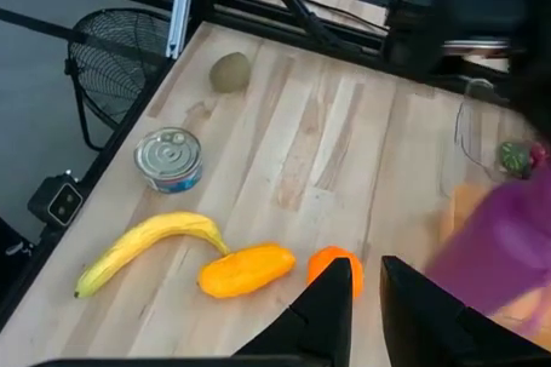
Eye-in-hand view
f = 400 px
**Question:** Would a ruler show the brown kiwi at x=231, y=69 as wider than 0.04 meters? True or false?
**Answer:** True

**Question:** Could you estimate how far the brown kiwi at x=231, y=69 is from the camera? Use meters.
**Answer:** 0.619

